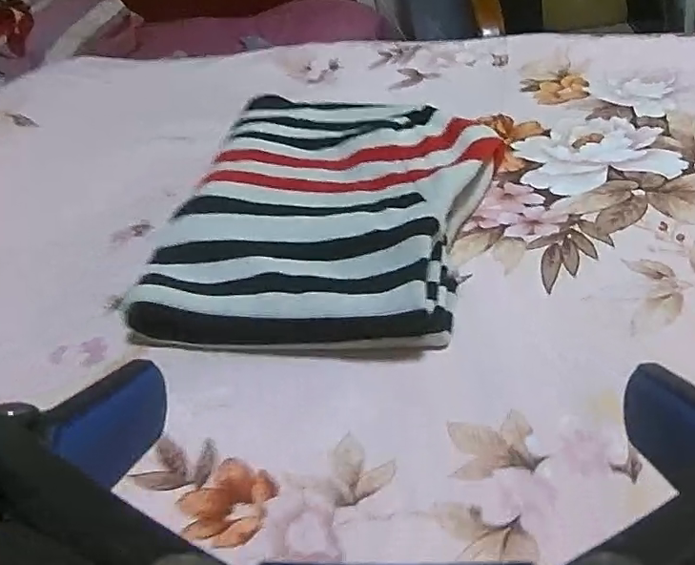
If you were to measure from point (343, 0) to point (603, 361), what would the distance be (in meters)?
1.737

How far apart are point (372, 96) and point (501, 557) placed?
508mm

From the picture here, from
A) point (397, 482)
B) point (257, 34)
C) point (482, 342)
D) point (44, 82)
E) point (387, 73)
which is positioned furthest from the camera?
point (257, 34)

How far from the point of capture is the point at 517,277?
459mm

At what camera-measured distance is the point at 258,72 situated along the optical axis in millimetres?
816

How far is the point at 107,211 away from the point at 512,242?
37.3 centimetres

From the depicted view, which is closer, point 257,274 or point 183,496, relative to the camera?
point 183,496

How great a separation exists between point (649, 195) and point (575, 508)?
0.273 m

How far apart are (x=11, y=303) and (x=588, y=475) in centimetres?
46.5

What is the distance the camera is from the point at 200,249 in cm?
49.0

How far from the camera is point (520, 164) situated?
0.563 m

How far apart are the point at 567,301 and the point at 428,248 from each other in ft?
0.310

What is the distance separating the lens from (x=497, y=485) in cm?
34.1

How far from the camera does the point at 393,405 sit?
400mm

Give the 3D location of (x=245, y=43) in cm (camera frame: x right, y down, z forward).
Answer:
(-27.7, -62.6, 178.9)

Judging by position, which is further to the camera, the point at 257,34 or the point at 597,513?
the point at 257,34

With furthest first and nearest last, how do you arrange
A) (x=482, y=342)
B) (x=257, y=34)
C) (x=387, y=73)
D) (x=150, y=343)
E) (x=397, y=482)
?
(x=257, y=34) → (x=387, y=73) → (x=150, y=343) → (x=482, y=342) → (x=397, y=482)

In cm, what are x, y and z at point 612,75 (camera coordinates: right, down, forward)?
(26.3, -20.3, 64.9)

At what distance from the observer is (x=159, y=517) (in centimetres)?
36.9

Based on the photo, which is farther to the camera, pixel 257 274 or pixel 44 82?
pixel 44 82

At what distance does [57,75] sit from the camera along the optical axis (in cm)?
90.0

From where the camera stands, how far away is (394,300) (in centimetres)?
41.4

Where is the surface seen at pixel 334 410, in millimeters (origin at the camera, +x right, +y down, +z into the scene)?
(-8, 74, 407)
